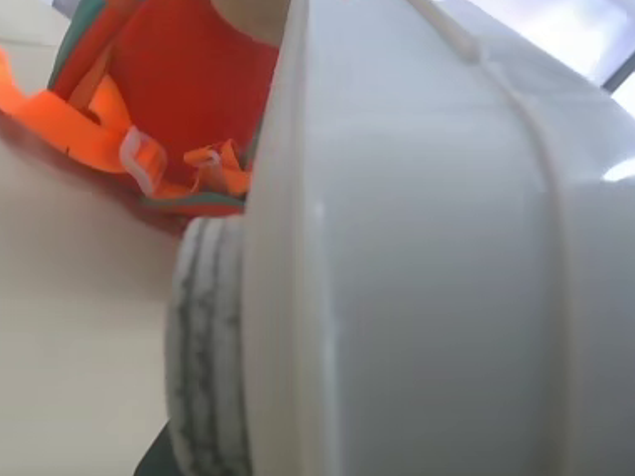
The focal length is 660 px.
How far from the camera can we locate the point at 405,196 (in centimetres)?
5.7

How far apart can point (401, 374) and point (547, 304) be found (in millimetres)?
14

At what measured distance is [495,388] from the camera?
5.2cm

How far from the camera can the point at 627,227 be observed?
57 mm

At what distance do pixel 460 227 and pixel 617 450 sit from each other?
0.022m

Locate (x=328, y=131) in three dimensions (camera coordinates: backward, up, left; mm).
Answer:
(-62, 10, -1)

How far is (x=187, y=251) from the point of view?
0.062 metres

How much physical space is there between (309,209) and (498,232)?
16 millimetres

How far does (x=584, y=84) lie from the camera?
7.5cm

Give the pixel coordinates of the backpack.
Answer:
(172, 57)

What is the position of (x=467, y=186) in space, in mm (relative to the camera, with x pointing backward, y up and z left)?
(-58, 4, -13)

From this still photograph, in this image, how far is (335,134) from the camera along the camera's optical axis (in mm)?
61

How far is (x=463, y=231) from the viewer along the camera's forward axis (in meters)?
0.055

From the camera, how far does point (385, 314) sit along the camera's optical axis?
0.170ft

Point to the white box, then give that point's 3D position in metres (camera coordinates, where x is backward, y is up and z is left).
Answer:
(472, 338), at (-0.053, -0.008, -0.012)
